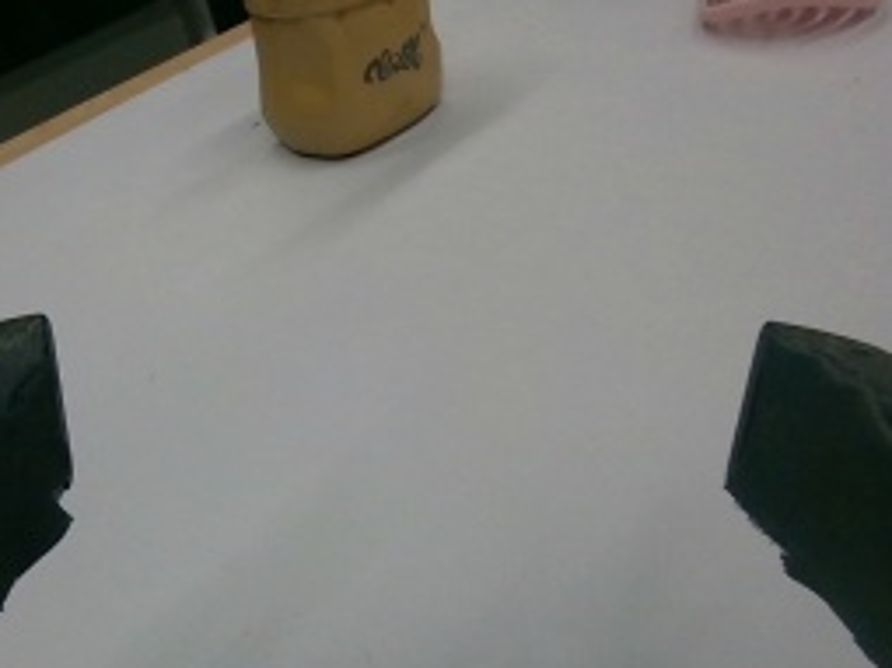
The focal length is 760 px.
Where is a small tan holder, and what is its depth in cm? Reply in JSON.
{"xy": [344, 29], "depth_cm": 30.0}
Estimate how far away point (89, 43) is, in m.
1.691
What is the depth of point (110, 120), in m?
0.441
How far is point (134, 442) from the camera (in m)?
0.225
